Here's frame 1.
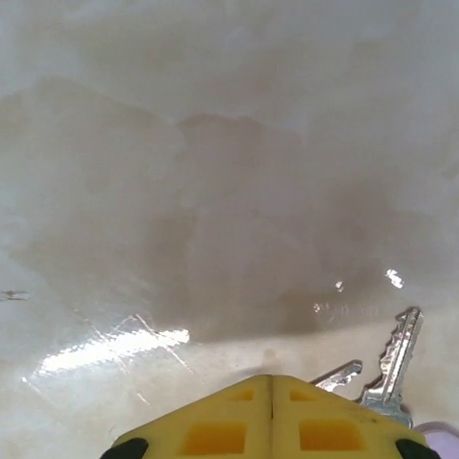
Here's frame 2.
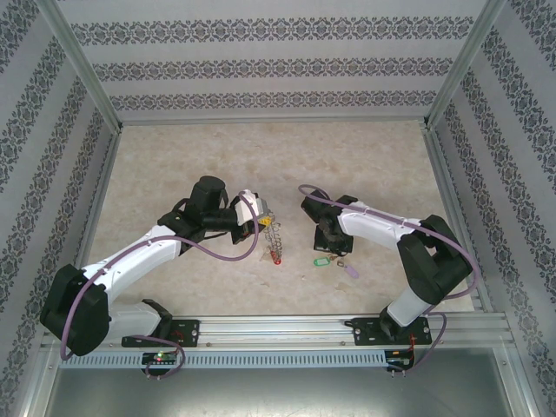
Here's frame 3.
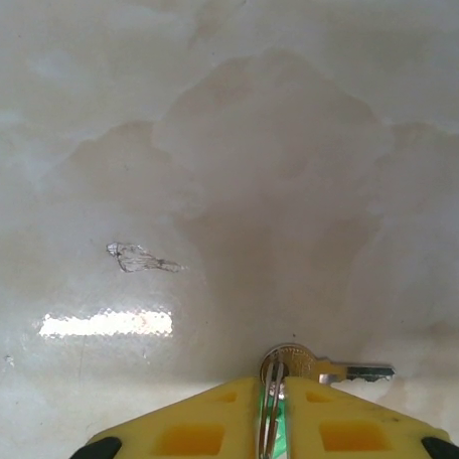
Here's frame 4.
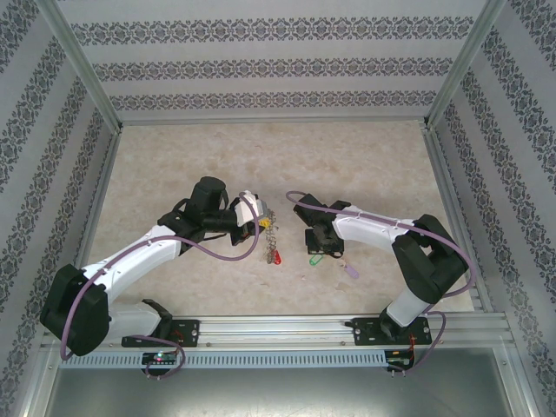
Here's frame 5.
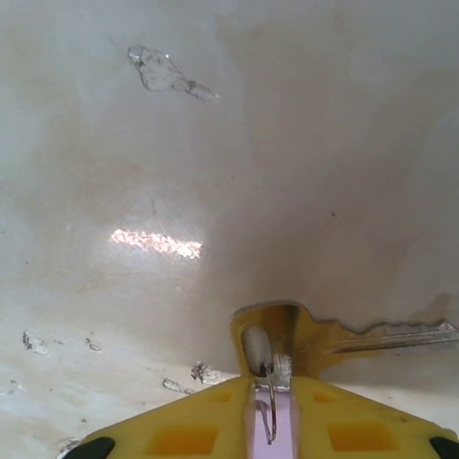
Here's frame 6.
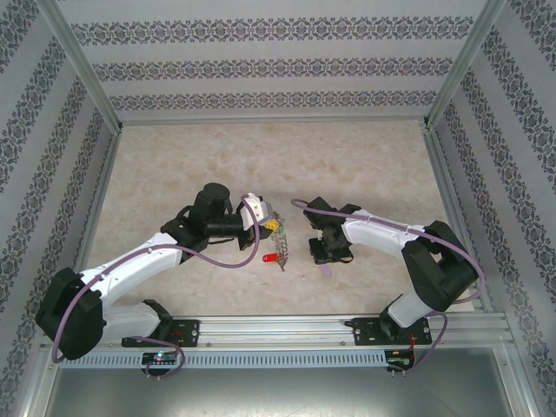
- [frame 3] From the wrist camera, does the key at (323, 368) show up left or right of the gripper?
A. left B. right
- B
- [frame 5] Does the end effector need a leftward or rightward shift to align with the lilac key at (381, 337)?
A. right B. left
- A
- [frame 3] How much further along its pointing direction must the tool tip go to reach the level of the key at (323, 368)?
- 0.4in.
